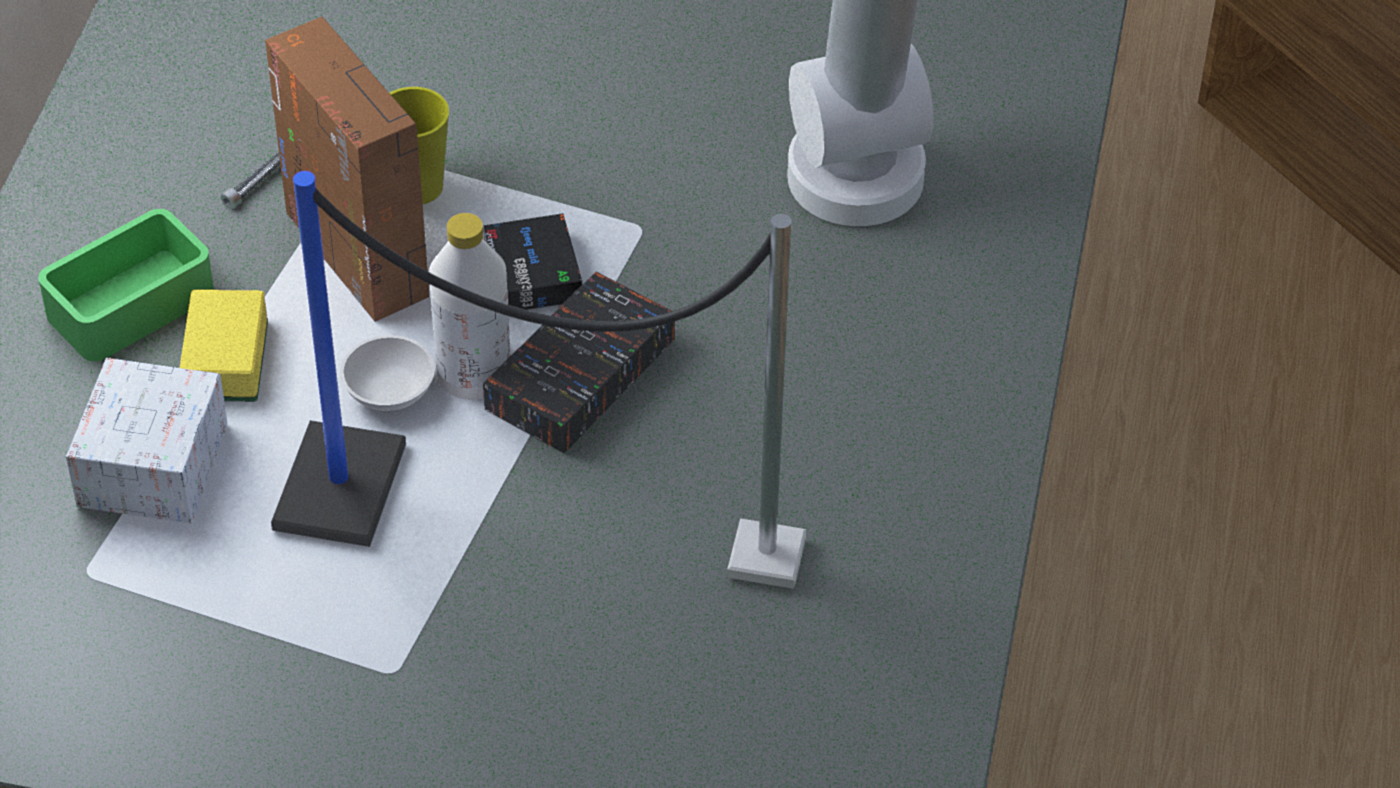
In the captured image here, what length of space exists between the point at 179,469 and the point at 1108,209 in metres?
1.809

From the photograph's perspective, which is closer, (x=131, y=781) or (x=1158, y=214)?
(x=131, y=781)

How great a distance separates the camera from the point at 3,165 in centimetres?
331.2

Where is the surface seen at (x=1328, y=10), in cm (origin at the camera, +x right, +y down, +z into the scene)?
(81.3, -49.6, 405.4)

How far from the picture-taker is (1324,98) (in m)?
4.217

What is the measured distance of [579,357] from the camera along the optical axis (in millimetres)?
2719

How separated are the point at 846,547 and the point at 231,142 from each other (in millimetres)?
742

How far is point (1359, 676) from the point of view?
359.1 centimetres

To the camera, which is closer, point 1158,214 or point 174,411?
point 174,411

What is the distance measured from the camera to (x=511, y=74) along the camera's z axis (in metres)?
3.013

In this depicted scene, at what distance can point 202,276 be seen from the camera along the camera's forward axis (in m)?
2.785

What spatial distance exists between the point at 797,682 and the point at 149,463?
566 mm

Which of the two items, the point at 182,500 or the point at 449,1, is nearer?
the point at 182,500

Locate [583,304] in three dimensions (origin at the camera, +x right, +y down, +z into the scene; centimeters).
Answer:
(-10.3, -7.9, 276.1)

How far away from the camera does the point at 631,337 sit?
2.735 meters

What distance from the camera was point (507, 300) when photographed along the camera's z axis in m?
2.686

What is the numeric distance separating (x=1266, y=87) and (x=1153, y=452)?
0.674m
